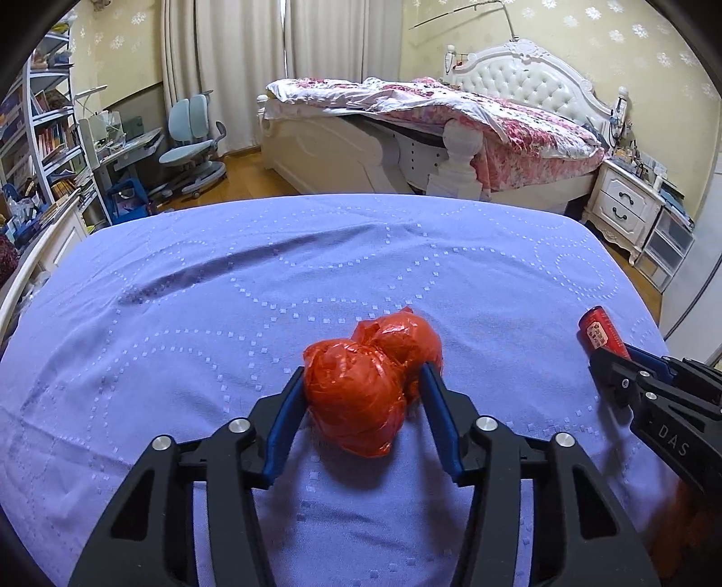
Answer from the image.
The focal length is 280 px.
- point (464,190)-point (226,139) closer to camera: point (464,190)
- nearest pick (point (396,175), point (535,221)): point (535,221)
- point (535,221) to point (464,190) straight line: 37 centimetres
- distance camera to point (476,328): 16 centimetres
- range to point (499,345): 15 centimetres
- Euclidean distance point (226,139) to point (177,221): 256 centimetres
- depth of point (177,221): 26 centimetres
